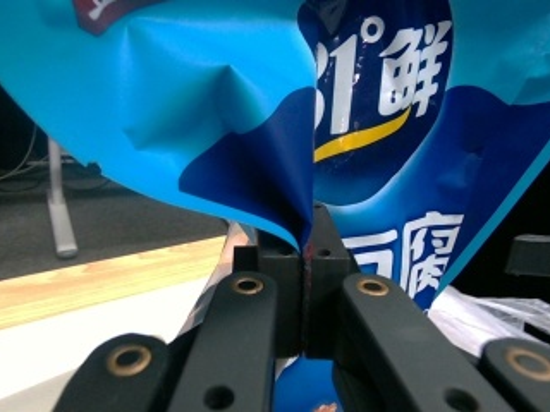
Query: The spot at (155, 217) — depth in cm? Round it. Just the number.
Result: 169
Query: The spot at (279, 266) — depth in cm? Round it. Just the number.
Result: 8
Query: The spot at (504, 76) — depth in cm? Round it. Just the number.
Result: 10
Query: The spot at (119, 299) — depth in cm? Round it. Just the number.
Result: 42
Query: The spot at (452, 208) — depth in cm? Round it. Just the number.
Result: 13
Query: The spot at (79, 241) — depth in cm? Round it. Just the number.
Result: 141
